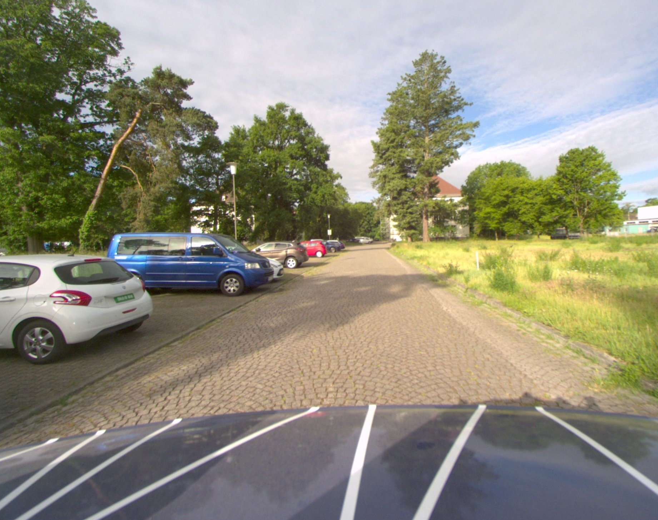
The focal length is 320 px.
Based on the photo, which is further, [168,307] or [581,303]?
[168,307]

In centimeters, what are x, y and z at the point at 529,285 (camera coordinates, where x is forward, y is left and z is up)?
(836, -561, -72)

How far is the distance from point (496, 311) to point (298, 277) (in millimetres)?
10334

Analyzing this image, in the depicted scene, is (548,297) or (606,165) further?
(606,165)

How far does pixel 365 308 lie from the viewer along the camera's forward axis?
308 inches

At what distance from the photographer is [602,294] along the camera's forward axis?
6.38 meters

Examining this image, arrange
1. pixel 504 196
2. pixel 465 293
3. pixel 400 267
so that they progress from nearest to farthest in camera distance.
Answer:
pixel 465 293 < pixel 400 267 < pixel 504 196

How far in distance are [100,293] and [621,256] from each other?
23783 mm

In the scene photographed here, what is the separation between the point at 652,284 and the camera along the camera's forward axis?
778 cm

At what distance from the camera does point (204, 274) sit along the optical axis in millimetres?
10213

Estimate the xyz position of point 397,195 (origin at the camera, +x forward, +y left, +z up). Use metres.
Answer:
(47.36, -10.66, 9.69)

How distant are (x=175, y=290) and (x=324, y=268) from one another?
33.2ft

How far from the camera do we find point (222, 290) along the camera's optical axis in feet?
33.6

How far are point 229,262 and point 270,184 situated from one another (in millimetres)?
50657

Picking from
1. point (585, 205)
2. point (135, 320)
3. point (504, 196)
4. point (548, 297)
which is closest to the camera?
point (135, 320)

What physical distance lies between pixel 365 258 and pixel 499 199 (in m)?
35.5

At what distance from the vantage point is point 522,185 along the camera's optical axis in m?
45.9

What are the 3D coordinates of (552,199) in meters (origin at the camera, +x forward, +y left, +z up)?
(39.01, -29.86, 8.00)

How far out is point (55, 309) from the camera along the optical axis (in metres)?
5.07

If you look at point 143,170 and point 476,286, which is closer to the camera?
point 476,286

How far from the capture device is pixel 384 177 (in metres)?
48.6

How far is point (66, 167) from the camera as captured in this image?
34679 mm

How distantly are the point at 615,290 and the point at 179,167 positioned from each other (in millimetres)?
37551
